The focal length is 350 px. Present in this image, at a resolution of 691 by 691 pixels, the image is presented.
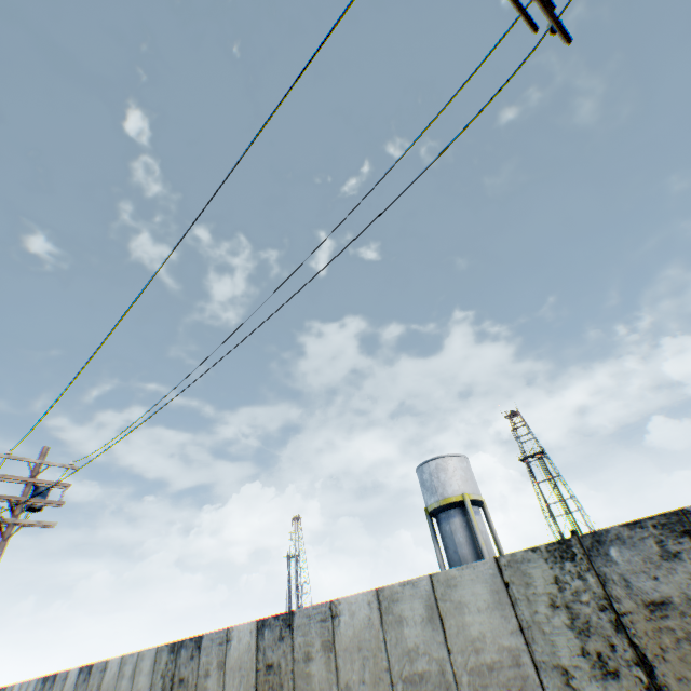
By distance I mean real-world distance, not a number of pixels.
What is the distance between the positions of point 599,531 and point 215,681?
926 cm

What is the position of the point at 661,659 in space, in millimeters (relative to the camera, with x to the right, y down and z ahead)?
(3562, 3537, 3896)

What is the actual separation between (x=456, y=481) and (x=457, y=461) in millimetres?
1495

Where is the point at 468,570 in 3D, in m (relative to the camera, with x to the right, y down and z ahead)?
(1.98, 3.63, 5.58)

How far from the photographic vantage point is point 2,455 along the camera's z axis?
11.7 m

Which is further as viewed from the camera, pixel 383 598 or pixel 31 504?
pixel 31 504

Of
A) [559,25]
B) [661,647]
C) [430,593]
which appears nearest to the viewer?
[661,647]

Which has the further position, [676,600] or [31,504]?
[31,504]

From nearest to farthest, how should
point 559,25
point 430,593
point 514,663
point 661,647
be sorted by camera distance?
point 661,647
point 559,25
point 514,663
point 430,593

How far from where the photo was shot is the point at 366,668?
19.7ft

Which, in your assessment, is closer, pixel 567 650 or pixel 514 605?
pixel 567 650

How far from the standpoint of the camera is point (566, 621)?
4551 millimetres

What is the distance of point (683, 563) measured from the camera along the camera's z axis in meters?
4.07

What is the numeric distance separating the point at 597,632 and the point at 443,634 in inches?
86.3

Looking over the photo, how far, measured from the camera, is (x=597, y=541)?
15.3 ft

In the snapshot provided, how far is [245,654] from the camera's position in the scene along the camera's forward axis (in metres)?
7.96

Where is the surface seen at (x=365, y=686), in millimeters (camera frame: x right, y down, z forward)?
(342, 5827, 5910)

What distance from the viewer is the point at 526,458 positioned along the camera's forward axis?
65875mm

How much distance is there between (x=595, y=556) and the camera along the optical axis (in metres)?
4.62

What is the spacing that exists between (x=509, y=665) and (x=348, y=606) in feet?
9.95

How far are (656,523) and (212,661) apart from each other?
1010 cm

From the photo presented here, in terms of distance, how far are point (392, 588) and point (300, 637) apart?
257 cm

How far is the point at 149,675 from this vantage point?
33.0ft
